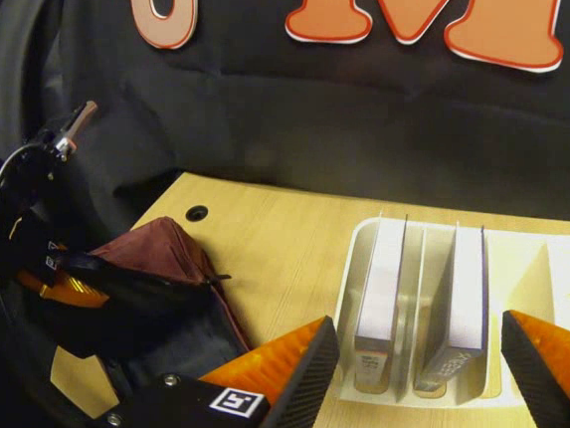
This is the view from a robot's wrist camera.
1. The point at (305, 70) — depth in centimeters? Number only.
42.5
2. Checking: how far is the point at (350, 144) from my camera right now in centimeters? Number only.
52.9
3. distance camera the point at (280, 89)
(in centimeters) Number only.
47.8
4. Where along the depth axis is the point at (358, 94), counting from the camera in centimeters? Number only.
42.6
